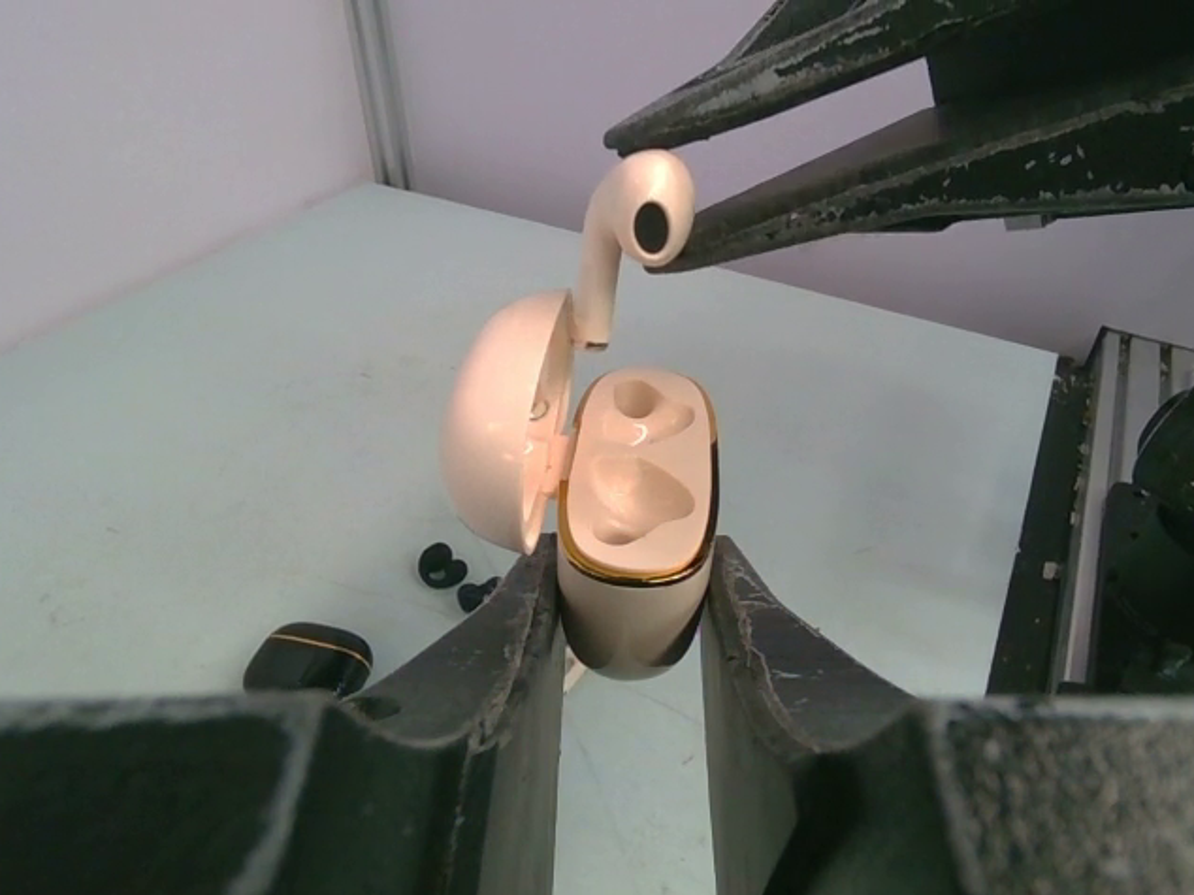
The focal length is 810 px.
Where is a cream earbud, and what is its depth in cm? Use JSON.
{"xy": [641, 206], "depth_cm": 11.4}
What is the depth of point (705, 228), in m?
0.12
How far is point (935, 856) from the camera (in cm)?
4.1
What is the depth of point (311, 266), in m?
0.71
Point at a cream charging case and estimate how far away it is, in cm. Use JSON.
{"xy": [624, 470], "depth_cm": 12.0}
